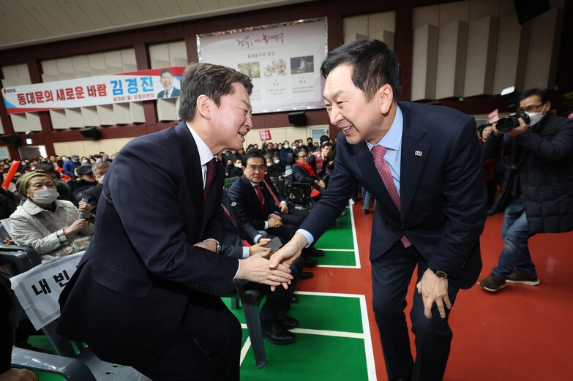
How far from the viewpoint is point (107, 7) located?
1186 centimetres

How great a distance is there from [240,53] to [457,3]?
8.96 m

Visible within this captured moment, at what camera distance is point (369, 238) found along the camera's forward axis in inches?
170

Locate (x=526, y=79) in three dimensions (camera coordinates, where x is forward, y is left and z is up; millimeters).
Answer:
(9969, -8980, 4161)

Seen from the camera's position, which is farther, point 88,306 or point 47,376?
point 47,376

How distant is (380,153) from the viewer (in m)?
1.37

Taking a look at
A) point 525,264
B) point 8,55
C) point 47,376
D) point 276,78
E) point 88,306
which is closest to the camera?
point 88,306

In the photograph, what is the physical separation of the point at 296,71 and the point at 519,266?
36.6 feet

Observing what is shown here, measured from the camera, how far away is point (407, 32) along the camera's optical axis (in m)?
10.7

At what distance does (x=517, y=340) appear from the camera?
2.00 metres

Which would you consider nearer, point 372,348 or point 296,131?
point 372,348

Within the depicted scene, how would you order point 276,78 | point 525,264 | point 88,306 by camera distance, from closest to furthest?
point 88,306, point 525,264, point 276,78

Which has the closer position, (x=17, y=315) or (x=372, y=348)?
(x=17, y=315)

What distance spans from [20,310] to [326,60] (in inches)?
82.8

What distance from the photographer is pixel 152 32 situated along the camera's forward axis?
12.8 metres

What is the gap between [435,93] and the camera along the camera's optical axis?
432 inches

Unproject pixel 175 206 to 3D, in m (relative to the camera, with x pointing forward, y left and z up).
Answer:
(1.04, 0.43, -0.06)

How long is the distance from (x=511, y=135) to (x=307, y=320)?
7.63 ft

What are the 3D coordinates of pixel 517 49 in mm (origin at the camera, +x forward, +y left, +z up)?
(9758, -8441, 5172)

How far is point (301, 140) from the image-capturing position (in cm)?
1174

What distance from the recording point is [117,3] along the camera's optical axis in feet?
38.3

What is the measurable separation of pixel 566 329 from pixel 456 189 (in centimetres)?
200

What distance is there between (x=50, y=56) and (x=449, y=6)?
19189 mm
